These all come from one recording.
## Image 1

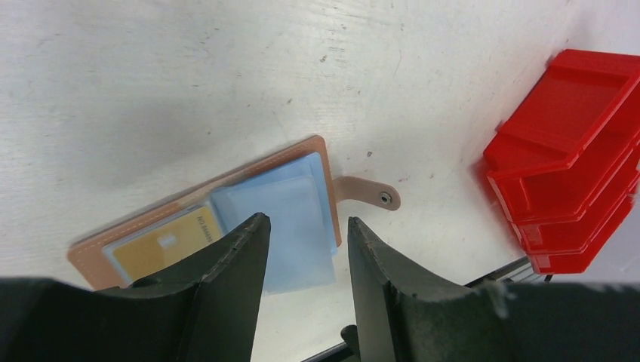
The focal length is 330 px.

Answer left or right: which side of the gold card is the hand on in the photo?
right
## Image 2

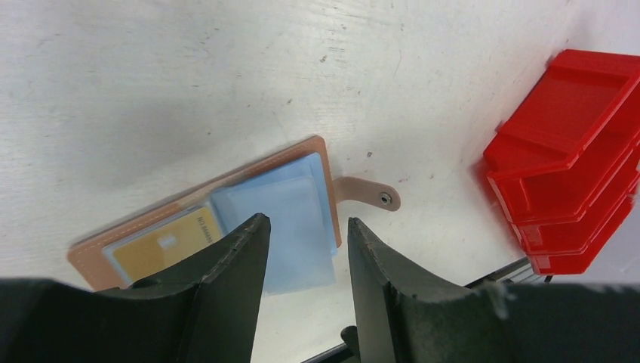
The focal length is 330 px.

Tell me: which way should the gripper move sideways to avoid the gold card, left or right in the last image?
right
